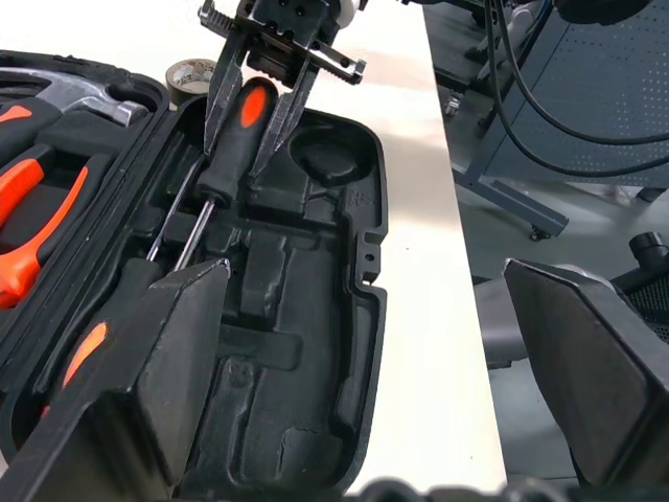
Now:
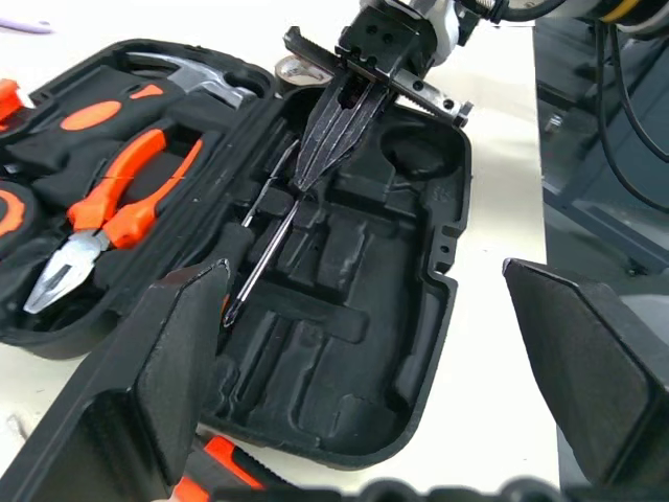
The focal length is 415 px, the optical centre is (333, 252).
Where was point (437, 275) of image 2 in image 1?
[365, 286]
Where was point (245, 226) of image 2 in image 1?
[150, 260]
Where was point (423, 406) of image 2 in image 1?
[369, 430]
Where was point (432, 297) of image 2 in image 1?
[363, 310]
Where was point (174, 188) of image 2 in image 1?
[59, 228]
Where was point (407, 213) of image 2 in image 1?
[327, 222]
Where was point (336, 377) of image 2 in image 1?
[274, 411]
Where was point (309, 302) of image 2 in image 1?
[235, 334]
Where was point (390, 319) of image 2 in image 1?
[323, 337]
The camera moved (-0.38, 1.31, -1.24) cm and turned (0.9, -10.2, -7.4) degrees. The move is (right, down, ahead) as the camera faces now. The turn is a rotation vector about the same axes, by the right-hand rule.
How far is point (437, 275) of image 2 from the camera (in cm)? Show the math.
In image 1: (365, 286)
Lens distortion: small
Without the rotation = (365, 286) rotated by (-0.9, 10.2, 7.4) degrees = (436, 302)
Parallax in y = 302 - 275 = 27 px
Pixels from centre = 302 - 252 = 50 px
Depth = (focal length * move down - pixels from centre * move ahead) / parallax = (415 * 1.31 - 50 * (-1.24)) / 27 = (543.65 - (-62)) / 27 = 605.65 / 27 = 22.4 cm
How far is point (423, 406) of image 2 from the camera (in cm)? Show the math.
In image 1: (369, 430)
Lens distortion: small
Without the rotation = (369, 430) rotated by (-0.9, 10.2, 7.4) degrees = (421, 451)
Parallax in y = 451 - 406 = 45 px
Pixels from centre = 451 - 252 = 199 px
Depth = (focal length * move down - pixels from centre * move ahead) / parallax = (415 * 1.31 - 199 * (-1.24)) / 45 = (543.65 - (-246.76)) / 45 = 790.41 / 45 = 17.6 cm
